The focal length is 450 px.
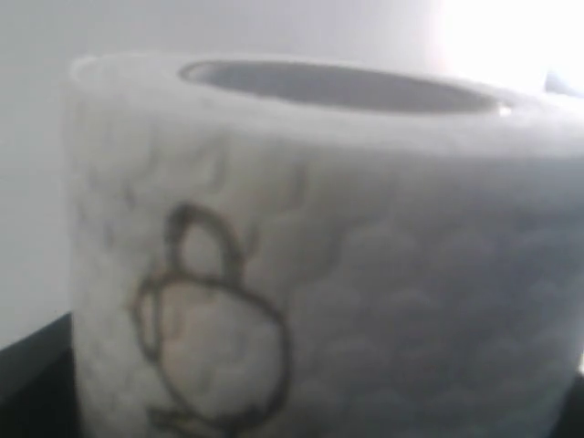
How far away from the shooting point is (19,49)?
0.44 m

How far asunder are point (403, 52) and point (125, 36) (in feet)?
1.78

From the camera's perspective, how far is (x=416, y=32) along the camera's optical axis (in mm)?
880

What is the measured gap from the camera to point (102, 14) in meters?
0.48

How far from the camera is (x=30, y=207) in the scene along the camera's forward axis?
45.8cm

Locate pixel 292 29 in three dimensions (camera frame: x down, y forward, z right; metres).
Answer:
(-0.250, 0.667, 0.003)

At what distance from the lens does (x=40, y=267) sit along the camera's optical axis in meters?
0.47

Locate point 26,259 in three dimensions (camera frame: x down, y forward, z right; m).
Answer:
(0.062, 0.462, -0.269)

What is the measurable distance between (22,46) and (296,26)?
1.215ft

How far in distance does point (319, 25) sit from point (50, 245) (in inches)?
19.38

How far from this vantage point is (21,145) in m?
0.45

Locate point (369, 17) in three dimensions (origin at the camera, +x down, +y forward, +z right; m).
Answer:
(-0.313, 0.781, 0.136)

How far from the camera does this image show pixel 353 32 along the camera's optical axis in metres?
0.76

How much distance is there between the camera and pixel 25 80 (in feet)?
1.46

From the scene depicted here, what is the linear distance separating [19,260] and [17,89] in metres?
0.17

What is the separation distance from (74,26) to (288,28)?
302 millimetres

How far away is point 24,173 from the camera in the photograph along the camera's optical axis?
457 millimetres
